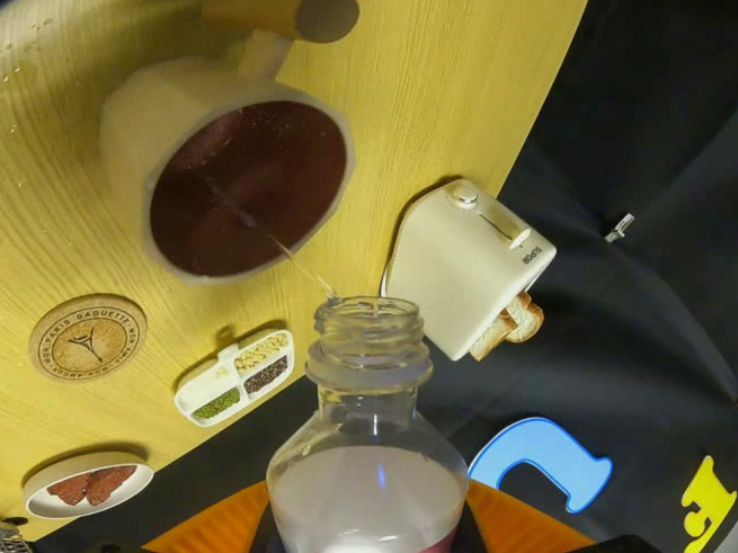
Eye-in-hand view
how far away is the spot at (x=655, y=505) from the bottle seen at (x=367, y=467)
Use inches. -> 37.4in
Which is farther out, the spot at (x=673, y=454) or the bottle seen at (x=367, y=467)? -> the spot at (x=673, y=454)
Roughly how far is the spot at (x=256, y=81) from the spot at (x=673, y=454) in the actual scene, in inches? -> 42.2in
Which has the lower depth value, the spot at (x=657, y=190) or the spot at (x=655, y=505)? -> the spot at (x=655, y=505)
